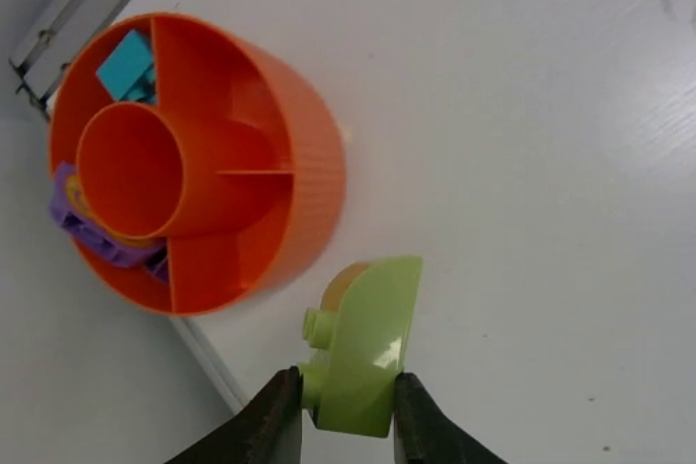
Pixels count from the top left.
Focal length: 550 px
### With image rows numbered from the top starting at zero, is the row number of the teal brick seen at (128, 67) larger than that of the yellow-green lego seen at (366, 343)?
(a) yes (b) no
b

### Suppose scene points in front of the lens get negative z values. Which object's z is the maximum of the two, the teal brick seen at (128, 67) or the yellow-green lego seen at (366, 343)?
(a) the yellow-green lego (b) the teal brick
a

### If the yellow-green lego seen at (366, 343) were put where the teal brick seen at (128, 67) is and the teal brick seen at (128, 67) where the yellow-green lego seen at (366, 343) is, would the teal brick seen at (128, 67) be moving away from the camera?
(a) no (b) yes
a

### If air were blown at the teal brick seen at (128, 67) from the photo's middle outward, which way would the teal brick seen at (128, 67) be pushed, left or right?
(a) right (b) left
b

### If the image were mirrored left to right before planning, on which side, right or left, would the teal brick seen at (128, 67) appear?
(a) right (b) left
a

